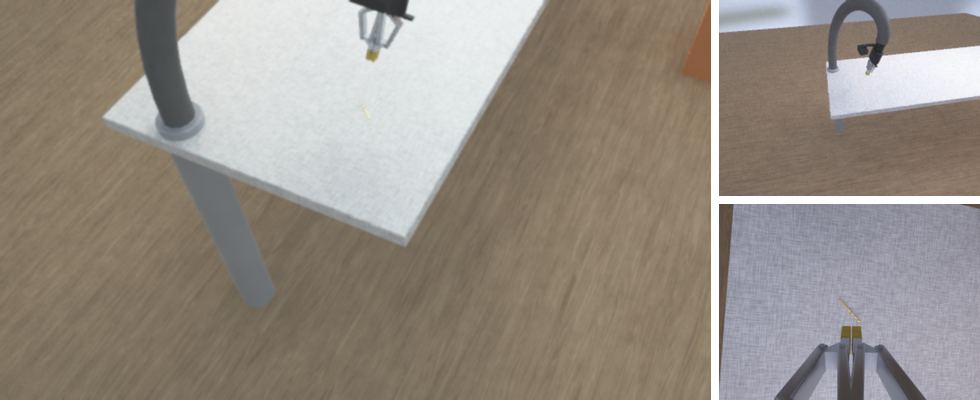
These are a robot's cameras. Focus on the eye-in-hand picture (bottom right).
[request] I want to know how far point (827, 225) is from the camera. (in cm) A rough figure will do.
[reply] Around 26 cm.
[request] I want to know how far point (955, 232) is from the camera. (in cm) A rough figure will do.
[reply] Around 30 cm.
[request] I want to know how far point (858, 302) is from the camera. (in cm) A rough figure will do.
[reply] Around 27 cm.
